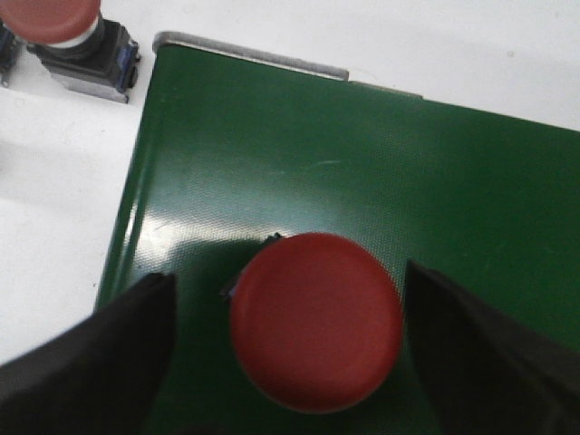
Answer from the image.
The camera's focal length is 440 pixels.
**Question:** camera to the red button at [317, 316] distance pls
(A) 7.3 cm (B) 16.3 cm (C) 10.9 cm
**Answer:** C

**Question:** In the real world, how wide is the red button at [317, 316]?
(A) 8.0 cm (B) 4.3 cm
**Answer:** B

